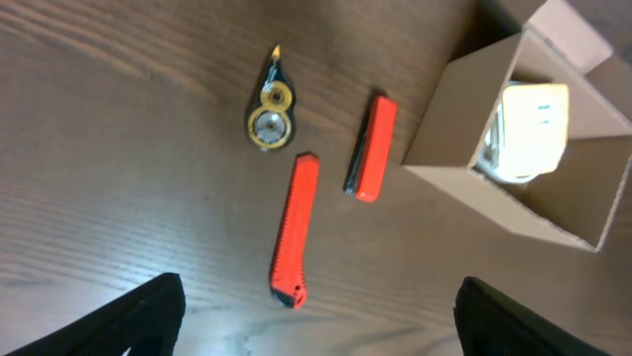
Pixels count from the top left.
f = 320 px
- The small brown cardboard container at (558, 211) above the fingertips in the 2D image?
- yes
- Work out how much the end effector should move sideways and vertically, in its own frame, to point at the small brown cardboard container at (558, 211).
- 281 mm to the right, 125 mm down
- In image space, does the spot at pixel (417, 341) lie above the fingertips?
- no
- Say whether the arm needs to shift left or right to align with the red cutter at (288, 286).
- left
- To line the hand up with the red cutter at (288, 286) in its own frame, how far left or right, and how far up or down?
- 27 mm to the left, 152 mm down
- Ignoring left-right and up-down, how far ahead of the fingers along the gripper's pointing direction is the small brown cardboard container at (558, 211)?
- 247 mm
